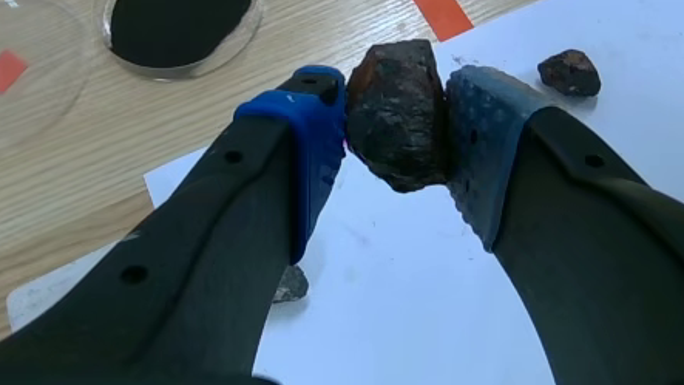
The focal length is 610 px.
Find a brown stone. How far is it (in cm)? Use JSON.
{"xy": [394, 109], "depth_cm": 13.3}
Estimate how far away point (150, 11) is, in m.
0.326
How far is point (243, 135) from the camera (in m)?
0.110
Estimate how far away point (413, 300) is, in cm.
25.5
